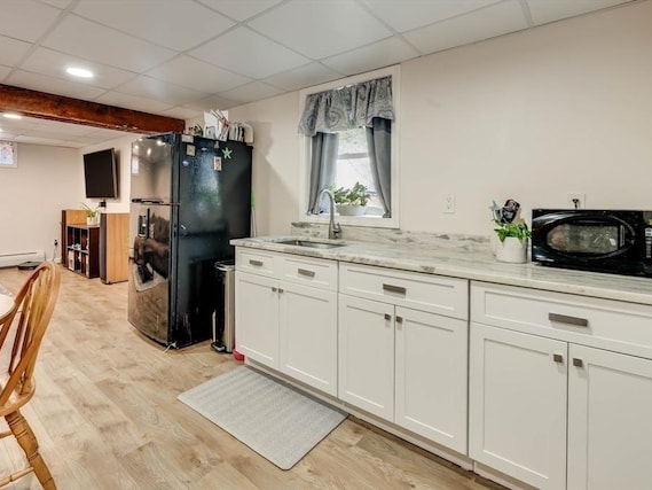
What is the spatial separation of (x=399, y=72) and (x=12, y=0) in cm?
220

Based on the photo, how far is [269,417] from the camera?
2073mm

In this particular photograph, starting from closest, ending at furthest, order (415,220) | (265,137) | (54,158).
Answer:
(415,220), (265,137), (54,158)

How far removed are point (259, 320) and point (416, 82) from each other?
192 cm

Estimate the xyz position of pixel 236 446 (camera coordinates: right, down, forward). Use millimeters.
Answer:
(-445, 1005, 1834)

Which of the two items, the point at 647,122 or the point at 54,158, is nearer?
the point at 647,122

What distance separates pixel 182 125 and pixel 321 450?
12.8 feet

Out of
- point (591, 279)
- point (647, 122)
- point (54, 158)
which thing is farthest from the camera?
point (54, 158)

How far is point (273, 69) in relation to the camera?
2712 millimetres

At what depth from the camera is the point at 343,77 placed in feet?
9.22

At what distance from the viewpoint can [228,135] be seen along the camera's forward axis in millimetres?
3384

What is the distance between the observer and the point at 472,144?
7.30 feet

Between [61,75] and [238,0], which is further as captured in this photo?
[61,75]

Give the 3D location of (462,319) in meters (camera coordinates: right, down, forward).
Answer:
(0.60, 0.32, 1.60)

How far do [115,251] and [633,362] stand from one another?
5.87m

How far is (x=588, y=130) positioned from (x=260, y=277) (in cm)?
205

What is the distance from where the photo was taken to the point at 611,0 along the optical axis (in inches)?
68.6

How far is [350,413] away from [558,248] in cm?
139

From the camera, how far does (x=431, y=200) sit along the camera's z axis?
2.41 meters

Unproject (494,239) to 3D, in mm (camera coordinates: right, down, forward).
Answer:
(915, -31, 1986)

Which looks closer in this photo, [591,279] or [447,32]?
[591,279]

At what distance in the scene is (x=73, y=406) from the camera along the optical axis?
7.12ft

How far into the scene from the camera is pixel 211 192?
3143 millimetres
